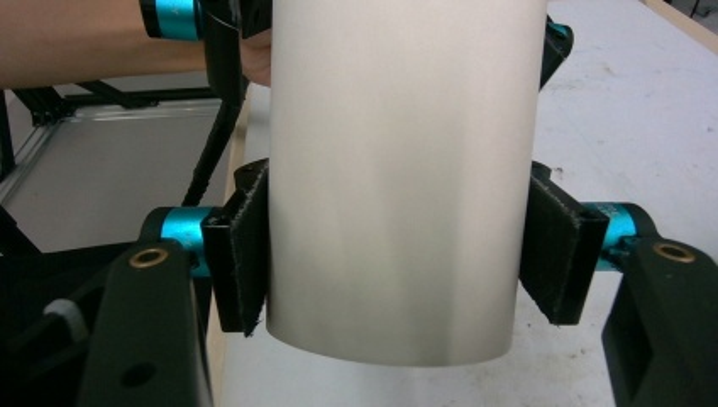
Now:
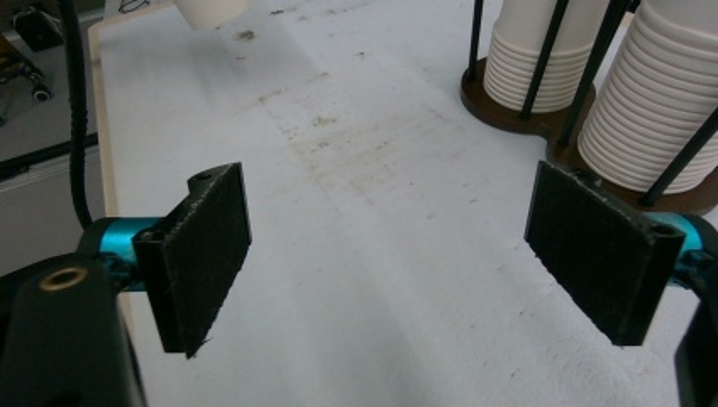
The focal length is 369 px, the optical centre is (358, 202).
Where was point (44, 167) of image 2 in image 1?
[171, 106]
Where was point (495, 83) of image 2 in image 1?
out of view
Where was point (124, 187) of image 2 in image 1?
hidden
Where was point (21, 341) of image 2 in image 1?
on the gripper
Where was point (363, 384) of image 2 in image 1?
out of view
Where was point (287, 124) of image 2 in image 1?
hidden
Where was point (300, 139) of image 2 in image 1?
hidden
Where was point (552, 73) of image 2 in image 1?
out of view
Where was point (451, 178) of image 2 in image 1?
out of view
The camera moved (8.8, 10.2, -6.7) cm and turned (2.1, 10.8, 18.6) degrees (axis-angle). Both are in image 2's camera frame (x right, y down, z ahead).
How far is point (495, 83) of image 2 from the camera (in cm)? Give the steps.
In image 1: out of view, so can't triangulate
Estimated depth: about 29.3 cm
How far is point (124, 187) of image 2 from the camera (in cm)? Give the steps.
In image 1: hidden, so can't triangulate
Estimated depth: about 29.5 cm
